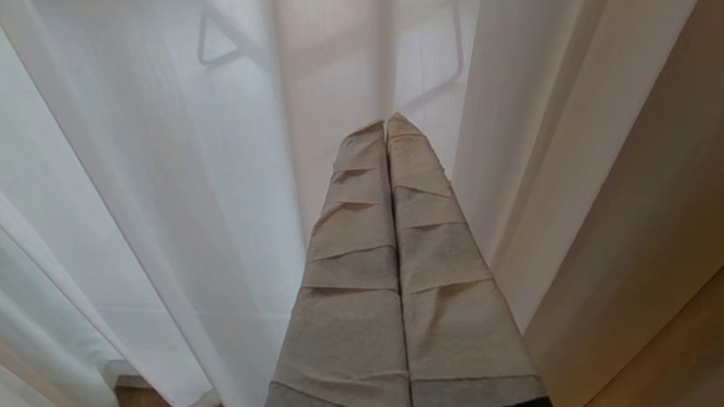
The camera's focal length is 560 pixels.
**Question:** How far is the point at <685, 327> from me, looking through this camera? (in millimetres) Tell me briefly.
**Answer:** The distance from the camera to the point at <685, 327> is 523 mm.

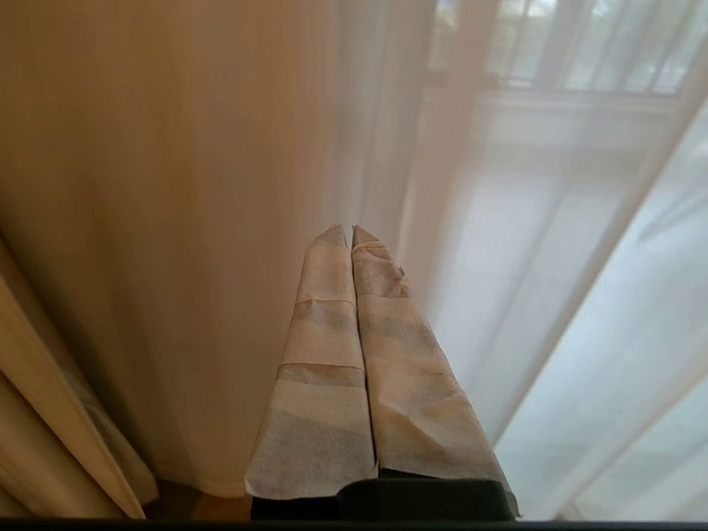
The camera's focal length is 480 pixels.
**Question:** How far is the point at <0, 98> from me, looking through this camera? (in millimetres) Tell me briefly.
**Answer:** The distance from the camera to the point at <0, 98> is 511 mm.

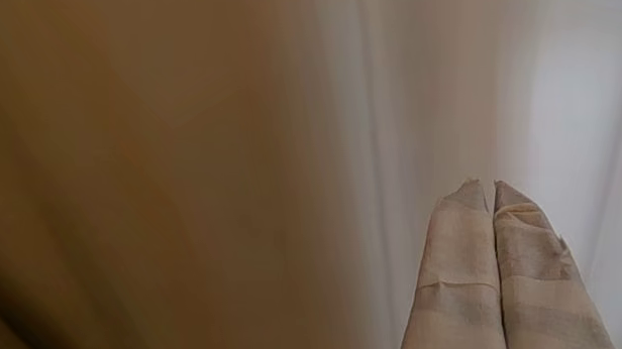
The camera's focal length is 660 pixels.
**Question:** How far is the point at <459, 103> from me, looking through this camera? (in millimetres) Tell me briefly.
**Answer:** The distance from the camera to the point at <459, 103> is 586 mm.

